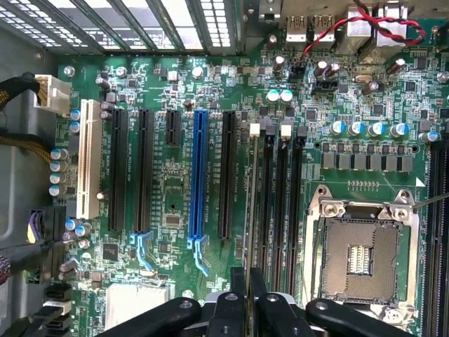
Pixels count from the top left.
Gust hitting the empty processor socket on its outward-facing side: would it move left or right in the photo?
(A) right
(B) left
B
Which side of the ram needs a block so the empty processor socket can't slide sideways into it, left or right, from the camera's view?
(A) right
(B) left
A
